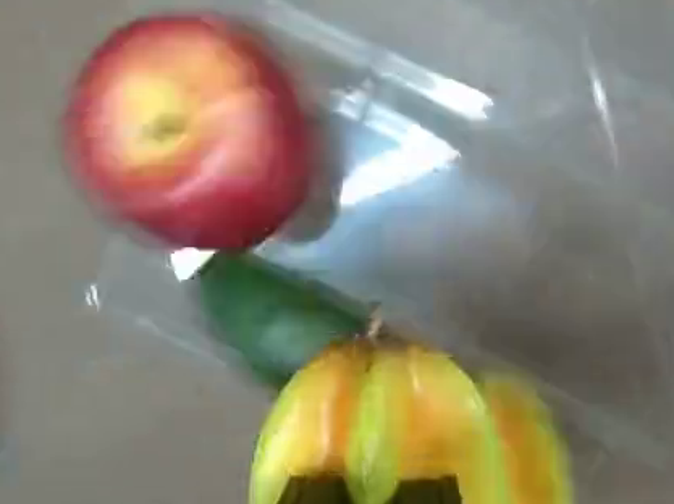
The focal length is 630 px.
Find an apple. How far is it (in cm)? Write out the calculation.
Location: (186, 126)
Opposite edges: (65, 119), (309, 140)
Span in pixels = sqrt((309 - 65)^2 + (140 - 119)^2) = 245 px
Real span: about 7.5 cm
Distance from the camera = focal length * real span / span in pixels = 630 * 7.5 / 245 = 19.3 cm
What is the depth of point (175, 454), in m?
0.379
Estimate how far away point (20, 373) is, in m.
0.376
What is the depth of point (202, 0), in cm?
33.2
